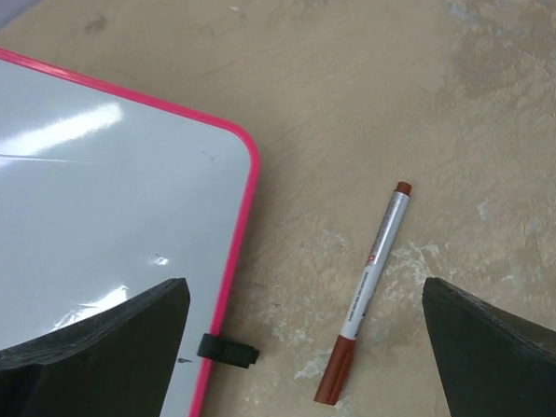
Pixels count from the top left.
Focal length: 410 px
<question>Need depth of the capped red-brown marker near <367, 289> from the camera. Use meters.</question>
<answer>Around 0.237 m</answer>
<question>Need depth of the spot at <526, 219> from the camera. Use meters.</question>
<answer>Around 0.224 m</answer>
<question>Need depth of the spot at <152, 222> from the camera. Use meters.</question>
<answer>Around 0.235 m</answer>
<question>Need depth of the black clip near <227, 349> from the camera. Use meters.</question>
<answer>Around 0.232 m</answer>
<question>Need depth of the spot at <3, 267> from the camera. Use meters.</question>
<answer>Around 0.218 m</answer>
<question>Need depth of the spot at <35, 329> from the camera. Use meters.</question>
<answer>Around 0.218 m</answer>
